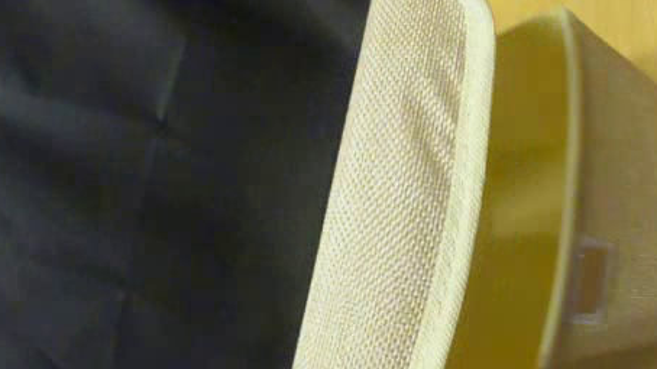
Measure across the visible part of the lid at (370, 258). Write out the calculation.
Real span ≈ 4.3 cm
Opposite edges: (318, 247), (466, 280)
Span in pixels = √((466 - 318)² + (280 - 247)²) = 152 px
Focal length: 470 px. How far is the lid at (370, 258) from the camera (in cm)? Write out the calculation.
Distance = focal length · real span / span in pixels = 470 · 4.3 / 152 = 13.3 cm
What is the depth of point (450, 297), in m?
0.12
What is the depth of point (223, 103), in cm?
92.2
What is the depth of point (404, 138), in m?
0.13
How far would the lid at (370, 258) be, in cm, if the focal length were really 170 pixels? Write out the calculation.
Distance = focal length · real span / span in pixels = 170 · 4.3 / 152 = 4.8 cm
